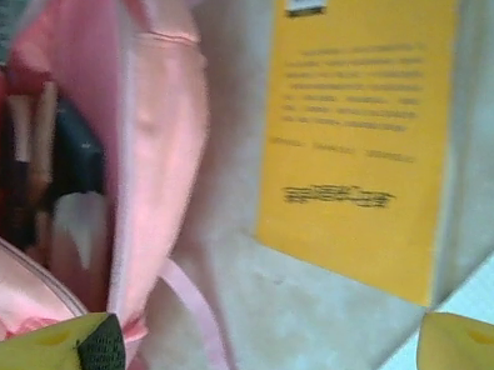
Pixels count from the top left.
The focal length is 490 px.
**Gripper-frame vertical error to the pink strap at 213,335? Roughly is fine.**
down by 10 in

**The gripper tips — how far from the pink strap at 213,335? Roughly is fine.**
13 in

